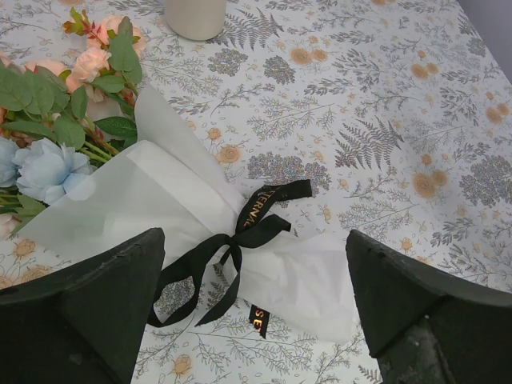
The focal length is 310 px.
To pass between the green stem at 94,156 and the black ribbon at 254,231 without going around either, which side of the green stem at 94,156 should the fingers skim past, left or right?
Right
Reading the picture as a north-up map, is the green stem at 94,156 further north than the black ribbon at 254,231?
Yes
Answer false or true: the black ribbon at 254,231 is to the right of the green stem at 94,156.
True
